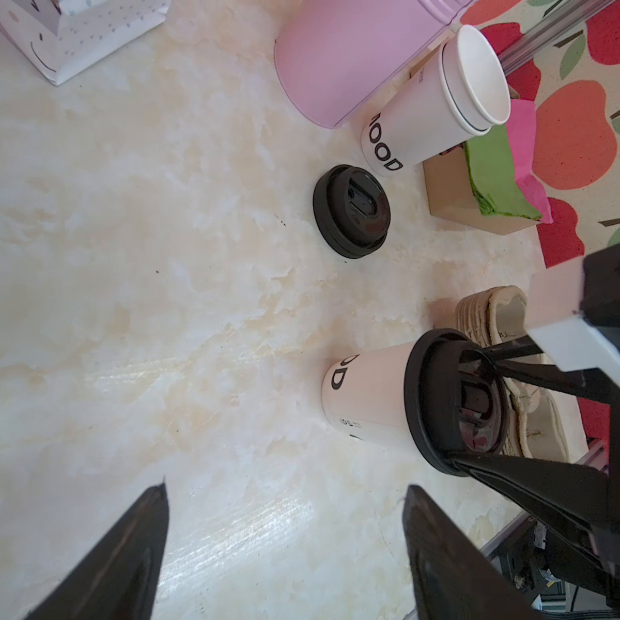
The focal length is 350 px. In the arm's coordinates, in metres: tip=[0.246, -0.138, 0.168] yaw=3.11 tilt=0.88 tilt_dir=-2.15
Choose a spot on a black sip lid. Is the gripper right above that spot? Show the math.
Black sip lid: at (349, 195)
Spot straight below the gripper: (148, 444)
Error right in the image ≈ 0.165 m
Error up in the image ≈ 0.207 m
Image right, in the arm's axes = (cos(yaw), sin(yaw)) = (cos(3.11), sin(3.11)) = (-1.000, 0.032)
Image up, in the arm's axes = (-sin(yaw), cos(yaw)) = (-0.032, -1.000)
Move = error right × image right + error up × image up = 0.165 × (-1.000, 0.032) + 0.207 × (-0.032, -1.000) = (-0.172, -0.202) m
Target = tip + move = (0.246, -0.138) + (-0.172, -0.202) = (0.074, -0.340) m
Distance to move = √((-0.172)² + (-0.202)²) = 0.265 m
Lined up (within 0.02 m)? 0.265 ≥ 0.02, so no
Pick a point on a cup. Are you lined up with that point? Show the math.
Cup: at (452, 99)
Spot straight below the gripper: (148, 444)
Error right in the image ≈ 0.208 m
Error up in the image ≈ 0.264 m
Image right, in the arm's axes = (cos(yaw), sin(yaw)) = (cos(3.11), sin(3.11)) = (-1.000, 0.032)
Image up, in the arm's axes = (-sin(yaw), cos(yaw)) = (-0.032, -1.000)
Move = error right × image right + error up × image up = 0.208 × (-1.000, 0.032) + 0.264 × (-0.032, -1.000) = (-0.216, -0.257) m
Target = tip + move = (0.246, -0.138) + (-0.216, -0.257) = (0.030, -0.395) m
Distance to move = √((-0.216)² + (-0.257)²) = 0.336 m
Lined up (within 0.02 m)? 0.336 ≥ 0.02, so no
